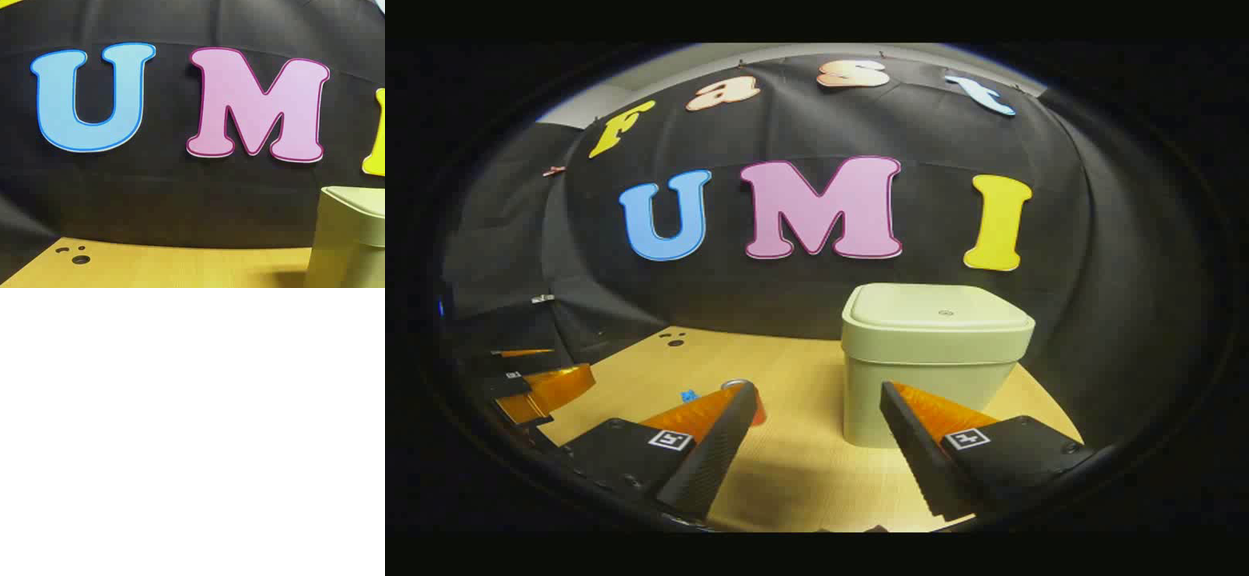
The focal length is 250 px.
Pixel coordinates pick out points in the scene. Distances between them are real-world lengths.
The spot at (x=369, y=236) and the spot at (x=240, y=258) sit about 49.0 cm from each other.
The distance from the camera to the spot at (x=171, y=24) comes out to 58.7 cm.
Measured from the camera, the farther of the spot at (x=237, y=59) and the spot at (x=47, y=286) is the spot at (x=237, y=59).
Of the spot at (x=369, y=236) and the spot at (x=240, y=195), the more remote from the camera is the spot at (x=240, y=195).
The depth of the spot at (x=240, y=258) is 64.8 cm.
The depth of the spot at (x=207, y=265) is 60.3 cm.
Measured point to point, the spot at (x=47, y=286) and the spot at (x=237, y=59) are 78.3 cm apart.
